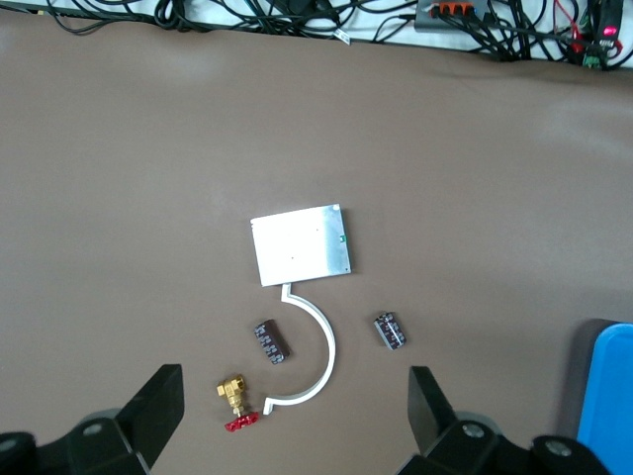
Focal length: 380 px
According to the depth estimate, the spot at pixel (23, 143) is 0.639 meters from the camera.
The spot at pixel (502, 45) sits 0.529 meters from the camera.
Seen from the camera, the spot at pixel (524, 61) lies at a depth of 0.544 meters.
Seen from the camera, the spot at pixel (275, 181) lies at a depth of 0.588 meters.
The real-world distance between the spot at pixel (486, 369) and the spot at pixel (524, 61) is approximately 0.446 meters.
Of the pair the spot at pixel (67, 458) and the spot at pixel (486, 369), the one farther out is the spot at pixel (486, 369).
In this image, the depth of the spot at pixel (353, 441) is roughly 0.574 meters.
